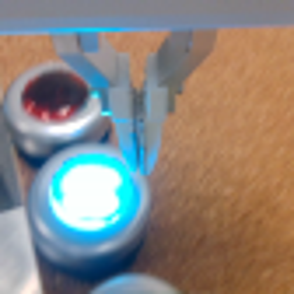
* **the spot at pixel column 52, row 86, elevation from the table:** 42 millimetres.
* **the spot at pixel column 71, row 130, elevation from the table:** 36 millimetres.
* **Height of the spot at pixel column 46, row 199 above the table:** 40 millimetres.
